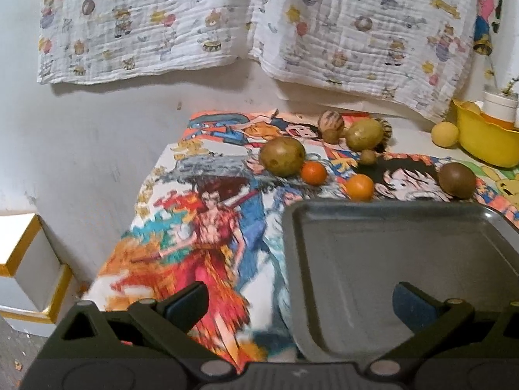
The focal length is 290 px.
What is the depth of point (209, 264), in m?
0.25
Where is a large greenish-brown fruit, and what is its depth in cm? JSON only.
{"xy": [281, 156], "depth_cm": 35.8}
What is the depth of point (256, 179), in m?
0.37
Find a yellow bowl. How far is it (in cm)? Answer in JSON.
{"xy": [493, 138], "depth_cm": 47.1}
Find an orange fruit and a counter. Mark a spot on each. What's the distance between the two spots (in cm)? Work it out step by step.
Orange fruit: at (359, 187), depth: about 34.4 cm
Counter: at (174, 256), depth: about 25.2 cm
Gap across the image: about 20.4 cm
Depth gap = 34.4 - 25.2 = 9.2 cm
Straight-line distance = sqrt(gap across the image^2 + depth gap^2) = sqrt(20.4^2 + 9.2^2) = 22.4 cm
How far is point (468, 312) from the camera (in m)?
0.08
